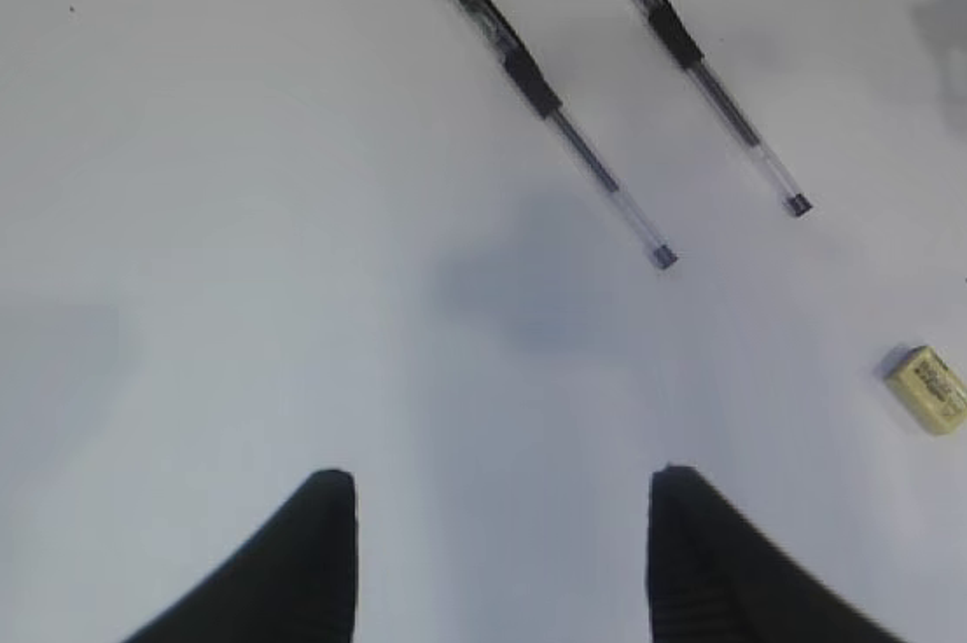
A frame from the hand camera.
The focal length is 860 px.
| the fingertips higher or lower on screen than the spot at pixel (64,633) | higher |
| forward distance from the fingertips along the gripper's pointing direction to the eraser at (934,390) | 9 inches |
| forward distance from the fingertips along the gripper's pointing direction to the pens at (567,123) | 11 inches |
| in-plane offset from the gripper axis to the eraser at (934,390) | right: 7 inches; down: 4 inches |
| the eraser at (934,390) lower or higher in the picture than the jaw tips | higher |
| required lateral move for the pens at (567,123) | right |
